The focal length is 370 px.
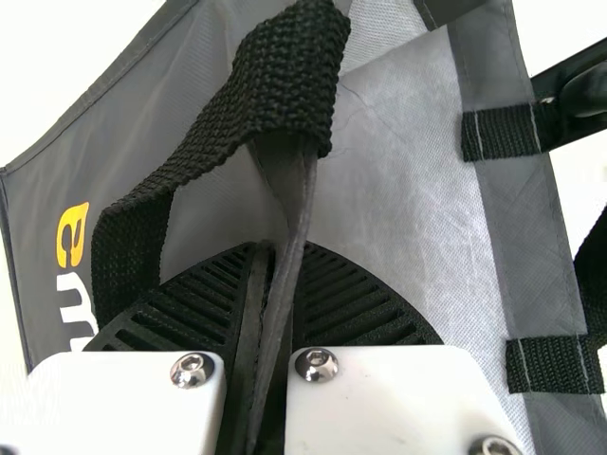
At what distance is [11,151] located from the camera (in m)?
0.405

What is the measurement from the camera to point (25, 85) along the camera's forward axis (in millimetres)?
412
